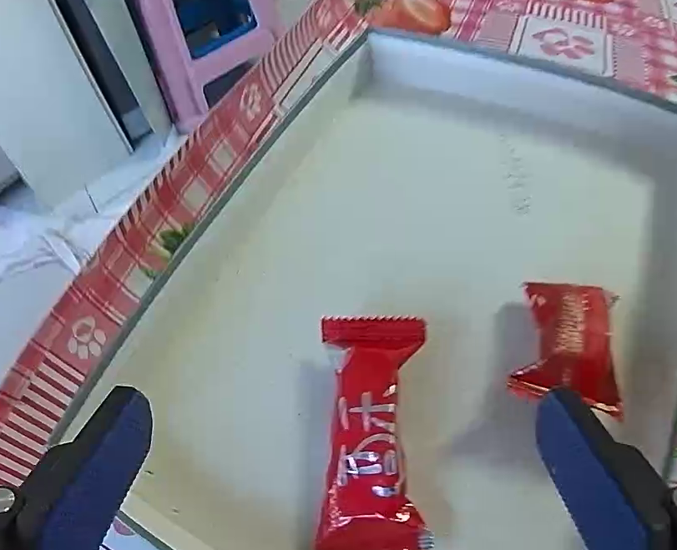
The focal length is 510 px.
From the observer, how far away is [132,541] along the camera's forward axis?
0.178m

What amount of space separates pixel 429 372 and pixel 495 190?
10.2cm

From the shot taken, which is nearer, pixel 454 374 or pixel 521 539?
pixel 521 539

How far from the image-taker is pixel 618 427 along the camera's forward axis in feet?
0.564

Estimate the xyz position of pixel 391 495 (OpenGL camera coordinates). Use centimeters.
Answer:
(1.7, -7.3, -15.9)

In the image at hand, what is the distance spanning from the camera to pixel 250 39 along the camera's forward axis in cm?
115.2

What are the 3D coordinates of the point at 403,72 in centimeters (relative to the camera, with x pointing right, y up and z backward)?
(4.0, 12.5, -29.8)

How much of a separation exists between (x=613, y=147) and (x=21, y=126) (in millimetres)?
1139

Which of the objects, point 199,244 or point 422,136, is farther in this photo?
point 422,136

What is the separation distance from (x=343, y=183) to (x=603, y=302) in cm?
14.3

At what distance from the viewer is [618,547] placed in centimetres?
6.8

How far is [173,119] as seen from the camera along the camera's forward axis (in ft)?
3.894

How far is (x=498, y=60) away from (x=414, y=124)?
6.2 centimetres

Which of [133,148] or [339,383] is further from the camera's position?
[133,148]

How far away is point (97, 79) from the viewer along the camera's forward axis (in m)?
1.019

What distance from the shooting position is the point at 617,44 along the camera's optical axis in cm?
31.1

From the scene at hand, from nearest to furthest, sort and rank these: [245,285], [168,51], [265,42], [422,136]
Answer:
[245,285] < [422,136] < [168,51] < [265,42]

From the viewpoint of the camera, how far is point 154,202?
216mm

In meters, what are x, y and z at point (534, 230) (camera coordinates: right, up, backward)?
(0.092, 0.020, -0.229)

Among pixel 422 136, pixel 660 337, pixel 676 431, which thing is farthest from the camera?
pixel 422 136

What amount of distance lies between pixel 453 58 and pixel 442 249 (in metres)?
0.124

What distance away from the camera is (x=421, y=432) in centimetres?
18.7

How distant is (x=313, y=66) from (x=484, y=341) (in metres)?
0.197
